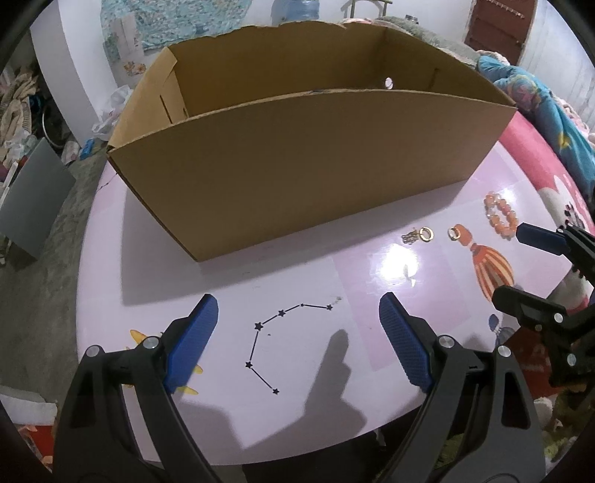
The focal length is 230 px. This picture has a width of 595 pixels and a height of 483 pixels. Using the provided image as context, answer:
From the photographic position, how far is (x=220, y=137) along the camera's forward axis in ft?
0.253

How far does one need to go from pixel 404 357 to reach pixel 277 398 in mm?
88

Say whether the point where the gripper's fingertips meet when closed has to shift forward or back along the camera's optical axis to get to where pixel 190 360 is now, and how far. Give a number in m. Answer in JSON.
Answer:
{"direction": "back", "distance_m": 0.055}

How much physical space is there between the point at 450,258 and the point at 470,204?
79 mm

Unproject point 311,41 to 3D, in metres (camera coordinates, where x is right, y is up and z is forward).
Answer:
(0.016, 0.243, 0.206)

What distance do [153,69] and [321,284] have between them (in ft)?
0.683

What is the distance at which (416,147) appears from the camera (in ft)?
0.405

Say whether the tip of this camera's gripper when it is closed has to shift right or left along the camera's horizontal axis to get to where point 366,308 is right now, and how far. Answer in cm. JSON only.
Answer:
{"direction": "right", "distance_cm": 4.7}

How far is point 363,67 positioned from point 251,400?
1.308 ft

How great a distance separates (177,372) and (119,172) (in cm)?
8.1

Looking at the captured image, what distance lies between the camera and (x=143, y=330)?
0.134 metres

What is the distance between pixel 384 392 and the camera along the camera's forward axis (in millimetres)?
120

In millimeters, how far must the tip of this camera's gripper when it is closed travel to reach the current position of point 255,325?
39

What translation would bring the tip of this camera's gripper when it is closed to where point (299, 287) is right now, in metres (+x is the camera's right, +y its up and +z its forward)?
(0.001, 0.000, 0.024)

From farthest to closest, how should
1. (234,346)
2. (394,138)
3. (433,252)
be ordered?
(433,252) > (234,346) > (394,138)

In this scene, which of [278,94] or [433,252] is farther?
[278,94]

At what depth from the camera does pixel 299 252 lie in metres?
0.167

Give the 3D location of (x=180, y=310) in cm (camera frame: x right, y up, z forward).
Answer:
(-8.5, -5.3, 14.4)

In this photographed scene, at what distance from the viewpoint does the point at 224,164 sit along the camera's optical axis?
0.297 ft

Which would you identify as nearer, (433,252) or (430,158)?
(430,158)

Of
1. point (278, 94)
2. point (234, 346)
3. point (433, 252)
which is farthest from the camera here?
point (278, 94)

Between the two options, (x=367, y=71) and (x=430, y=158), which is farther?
(x=367, y=71)

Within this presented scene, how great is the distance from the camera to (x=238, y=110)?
6.9cm

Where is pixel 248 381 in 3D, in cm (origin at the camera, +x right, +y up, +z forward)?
(-3.3, -9.3, 12.4)

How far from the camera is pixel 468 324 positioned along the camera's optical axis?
0.137 meters

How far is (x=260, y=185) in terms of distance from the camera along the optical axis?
4.39 inches

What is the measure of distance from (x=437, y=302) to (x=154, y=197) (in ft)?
0.641
